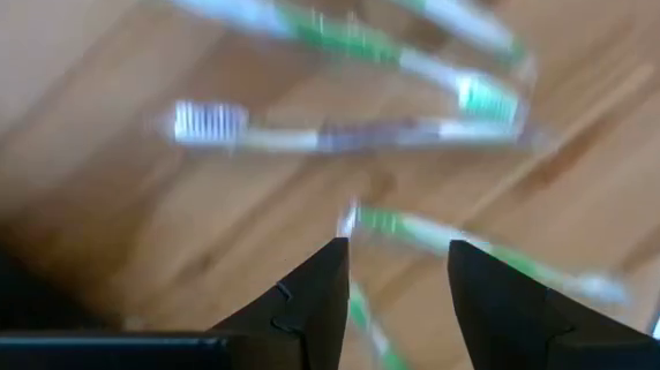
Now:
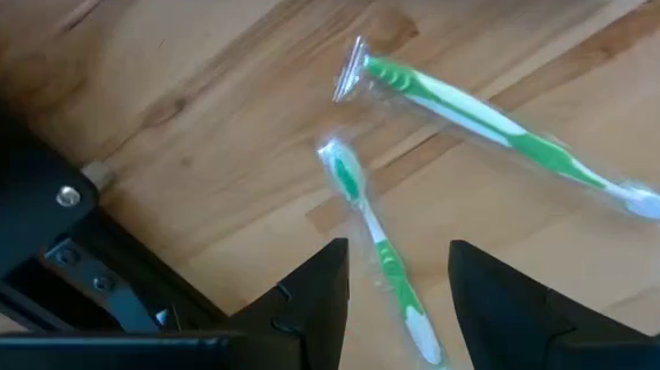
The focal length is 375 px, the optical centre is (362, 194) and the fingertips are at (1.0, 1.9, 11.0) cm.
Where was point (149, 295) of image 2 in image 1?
out of view
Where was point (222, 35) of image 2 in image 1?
[240, 209]
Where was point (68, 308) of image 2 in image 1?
out of view
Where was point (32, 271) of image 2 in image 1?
out of view
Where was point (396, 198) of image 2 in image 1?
[395, 313]
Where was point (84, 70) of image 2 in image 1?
[124, 249]
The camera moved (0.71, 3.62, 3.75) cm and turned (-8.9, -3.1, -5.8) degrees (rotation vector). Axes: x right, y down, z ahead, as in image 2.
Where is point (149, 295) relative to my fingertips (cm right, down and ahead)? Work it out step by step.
Same point in image 1: out of view, so can't triangulate
Depth ≈ 17.6 cm
Right of the camera = (x - centre x) * depth / focal length = (149 - 362) * 17.6 / 375 = -10.0 cm
Down from the camera = (y - centre y) * depth / focal length = (295 - 194) * 17.6 / 375 = 4.7 cm
From the fingertips = (right, down, depth) - fingertips = (-10.0, 4.7, 17.6) - (1.0, 1.9, 11.0) = (-11.0, 2.8, 6.6) cm
Between the fingers? no
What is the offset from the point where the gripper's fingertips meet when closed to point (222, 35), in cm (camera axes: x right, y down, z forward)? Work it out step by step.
Same point in image 1: (240, 209)
Lens distortion: small
Corrected for the turn = (240, 209) rotated by (8.9, 3.1, 5.8) degrees = (263, 140)
Parallax in y = 140 - 35 = 105 px
Pixels from centre = 140 - 194 = -54 px
Depth = (focal length * move down - pixels from centre * move ahead) / parallax = (375 * 3.62 - (-54) * 3.75) / 105 = (1357.5 - (-202.5)) / 105 = 1560 / 105 = 14.9 cm
Right of the camera = (x - centre x) * depth / focal length = (222 - 362) * 14.9 / 375 = -5.6 cm
Down from the camera = (y - centre y) * depth / focal length = (35 - 194) * 14.9 / 375 = -6.3 cm
From the fingertips = (right, down, depth) - fingertips = (-5.6, -6.3, 14.9) - (1.0, 1.9, 11.0) = (-6.6, -8.2, 3.9) cm
Between the fingers? no
